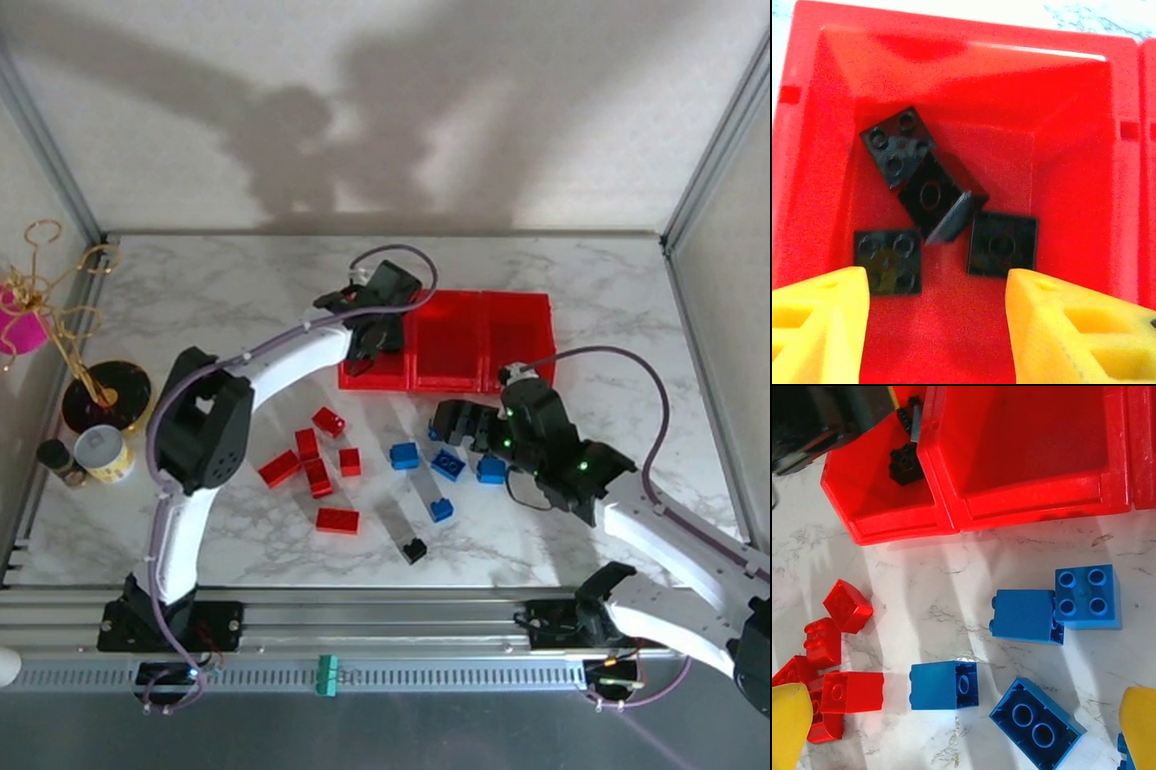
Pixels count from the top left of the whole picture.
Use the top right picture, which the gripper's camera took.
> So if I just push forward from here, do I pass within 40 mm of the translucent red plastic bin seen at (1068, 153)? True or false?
false
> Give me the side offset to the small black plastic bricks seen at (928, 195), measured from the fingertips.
5 mm left
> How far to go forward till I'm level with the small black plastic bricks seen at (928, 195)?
61 mm
